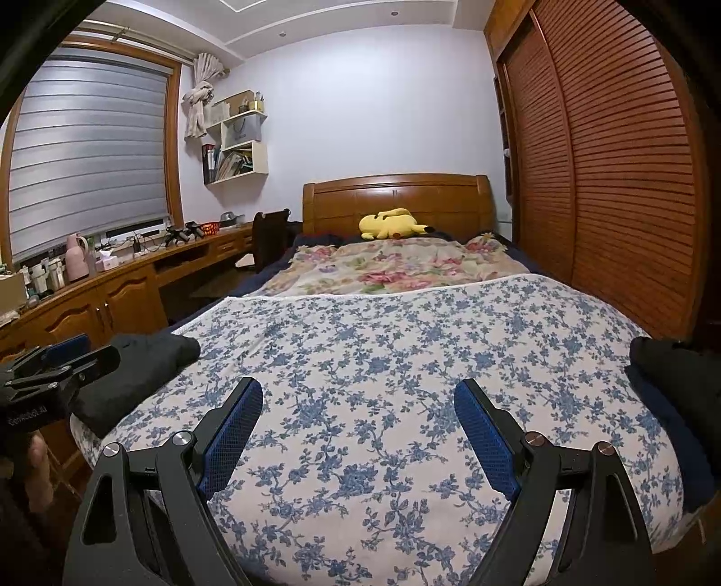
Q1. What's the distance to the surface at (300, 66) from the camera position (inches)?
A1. 67.0

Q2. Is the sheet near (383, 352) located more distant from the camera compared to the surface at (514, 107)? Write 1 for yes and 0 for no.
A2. 0

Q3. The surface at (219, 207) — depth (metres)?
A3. 2.139

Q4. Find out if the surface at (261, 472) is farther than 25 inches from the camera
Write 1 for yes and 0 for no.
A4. 0

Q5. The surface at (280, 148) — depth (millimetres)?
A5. 1954

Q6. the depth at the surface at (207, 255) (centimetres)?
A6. 154.9

